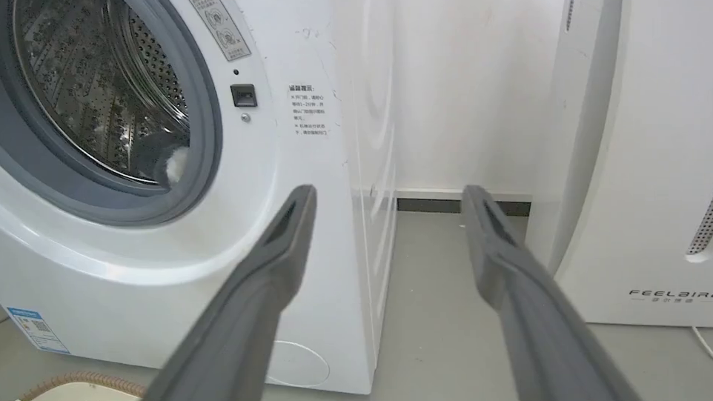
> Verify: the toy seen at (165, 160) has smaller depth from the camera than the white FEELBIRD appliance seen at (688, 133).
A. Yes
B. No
B
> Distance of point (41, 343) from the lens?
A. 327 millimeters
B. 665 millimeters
B
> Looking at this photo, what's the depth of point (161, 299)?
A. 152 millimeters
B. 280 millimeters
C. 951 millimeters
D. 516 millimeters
D
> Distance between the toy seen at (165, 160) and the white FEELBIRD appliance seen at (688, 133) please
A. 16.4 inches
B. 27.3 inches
B
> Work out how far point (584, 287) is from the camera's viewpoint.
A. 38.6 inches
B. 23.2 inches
B
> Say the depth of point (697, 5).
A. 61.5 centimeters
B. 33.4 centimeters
B
